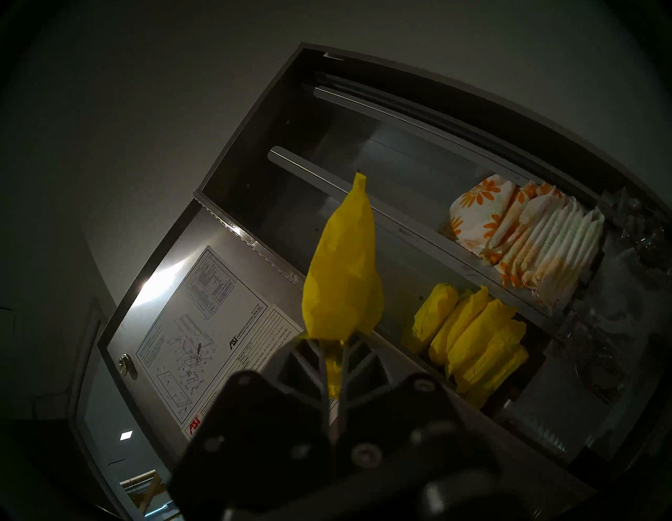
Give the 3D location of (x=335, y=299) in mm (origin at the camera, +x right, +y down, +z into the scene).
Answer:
(0, 17, 114)

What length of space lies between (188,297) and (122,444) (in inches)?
131.98

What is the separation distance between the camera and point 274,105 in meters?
0.370

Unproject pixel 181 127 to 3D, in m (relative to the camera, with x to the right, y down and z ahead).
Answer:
(-0.358, -0.312, 0.538)

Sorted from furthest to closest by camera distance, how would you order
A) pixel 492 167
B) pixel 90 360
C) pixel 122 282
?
pixel 90 360 > pixel 122 282 > pixel 492 167

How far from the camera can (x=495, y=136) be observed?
258mm

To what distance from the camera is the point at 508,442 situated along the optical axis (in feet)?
0.617

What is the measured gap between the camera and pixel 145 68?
71.6 cm

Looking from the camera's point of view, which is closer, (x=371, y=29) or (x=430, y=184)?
(x=430, y=184)

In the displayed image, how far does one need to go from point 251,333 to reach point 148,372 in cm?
18.3

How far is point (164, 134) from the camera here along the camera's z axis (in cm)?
55.5

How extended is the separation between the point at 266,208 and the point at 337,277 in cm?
36.4

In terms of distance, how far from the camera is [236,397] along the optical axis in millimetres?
73

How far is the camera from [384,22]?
0.391m

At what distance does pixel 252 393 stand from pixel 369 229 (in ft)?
0.269

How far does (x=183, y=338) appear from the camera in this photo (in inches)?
12.65

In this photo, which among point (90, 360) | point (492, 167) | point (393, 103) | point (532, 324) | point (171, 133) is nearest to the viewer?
point (532, 324)

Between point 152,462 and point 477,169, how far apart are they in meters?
4.304

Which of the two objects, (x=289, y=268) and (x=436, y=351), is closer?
(x=436, y=351)

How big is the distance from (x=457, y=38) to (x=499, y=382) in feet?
1.550

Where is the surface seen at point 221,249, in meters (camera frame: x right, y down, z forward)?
(-0.156, -0.016, 0.343)

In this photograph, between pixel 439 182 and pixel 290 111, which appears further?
pixel 290 111

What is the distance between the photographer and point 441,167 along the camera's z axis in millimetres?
358
